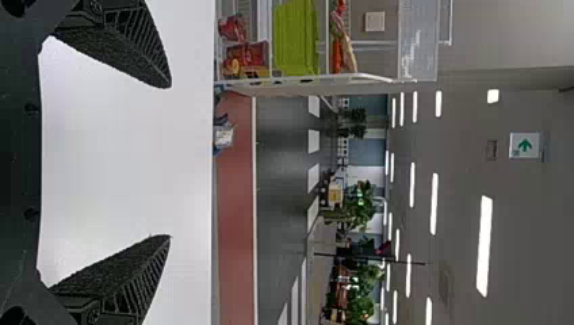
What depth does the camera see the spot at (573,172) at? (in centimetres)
224.2 cm
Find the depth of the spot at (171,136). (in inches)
16.4 in
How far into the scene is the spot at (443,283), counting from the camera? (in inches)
211.1 in
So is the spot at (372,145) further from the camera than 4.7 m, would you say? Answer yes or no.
yes
